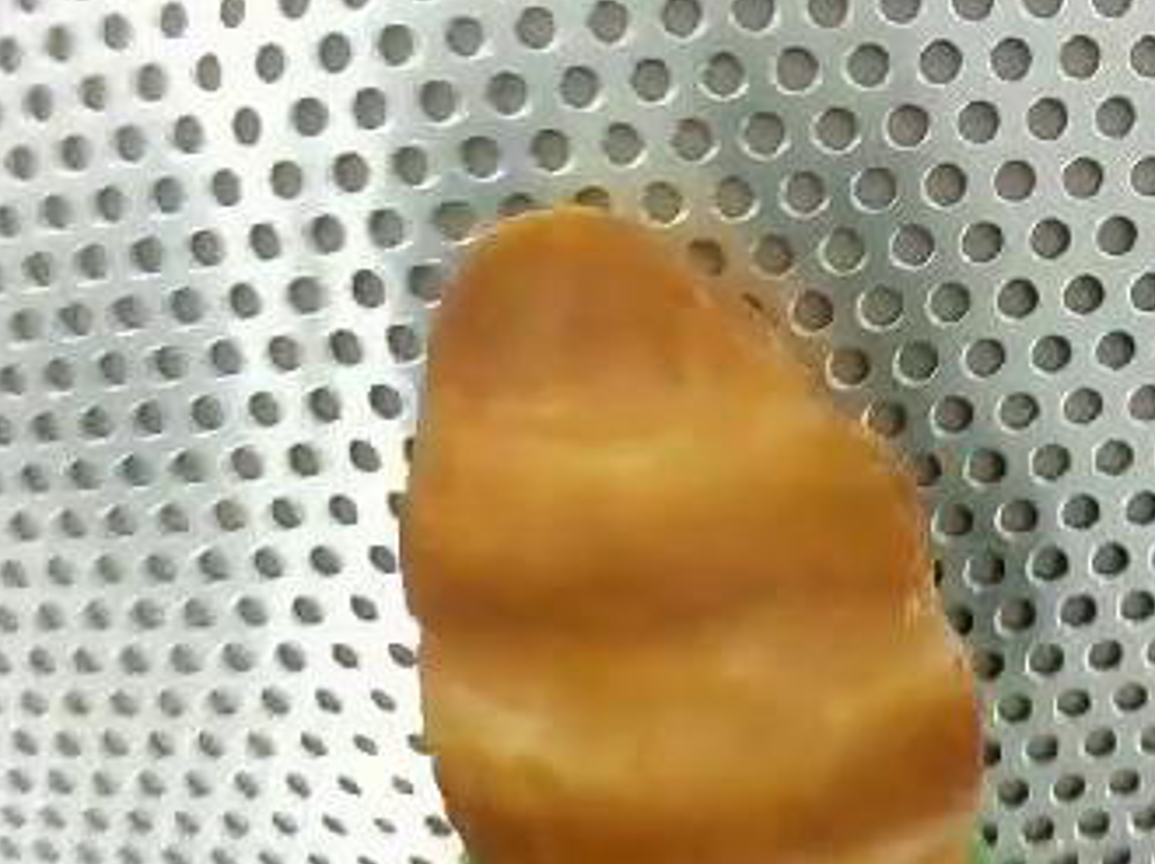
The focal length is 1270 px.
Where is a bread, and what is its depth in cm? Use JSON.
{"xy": [701, 715], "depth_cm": 9.5}
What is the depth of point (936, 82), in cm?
13.7
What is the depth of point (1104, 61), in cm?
13.6
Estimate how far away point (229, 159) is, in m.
0.140
